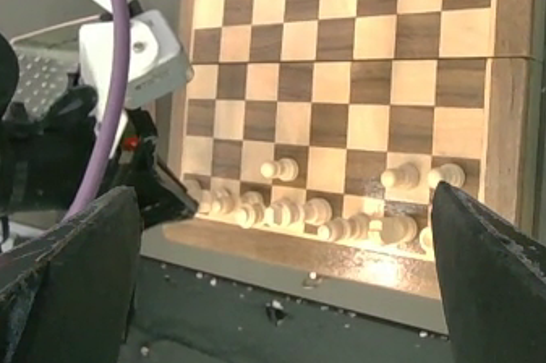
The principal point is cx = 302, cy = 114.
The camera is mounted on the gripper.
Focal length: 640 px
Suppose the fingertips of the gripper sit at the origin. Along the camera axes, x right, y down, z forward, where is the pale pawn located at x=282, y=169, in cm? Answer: (-1.0, 1.8, 28.9)
